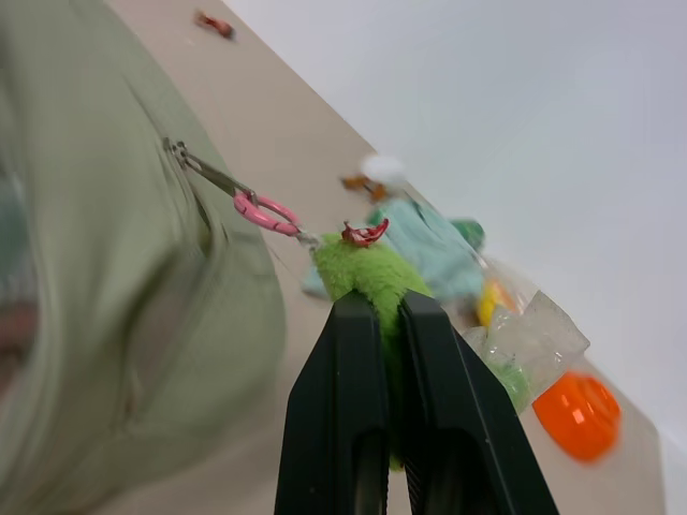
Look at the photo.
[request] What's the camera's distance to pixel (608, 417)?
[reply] 44.3cm
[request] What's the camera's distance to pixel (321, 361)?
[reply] 7.1cm
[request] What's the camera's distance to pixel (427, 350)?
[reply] 7.0cm
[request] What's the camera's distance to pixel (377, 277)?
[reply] 9.3cm
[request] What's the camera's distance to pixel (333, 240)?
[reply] 11.1cm
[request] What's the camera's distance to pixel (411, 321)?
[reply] 7.7cm
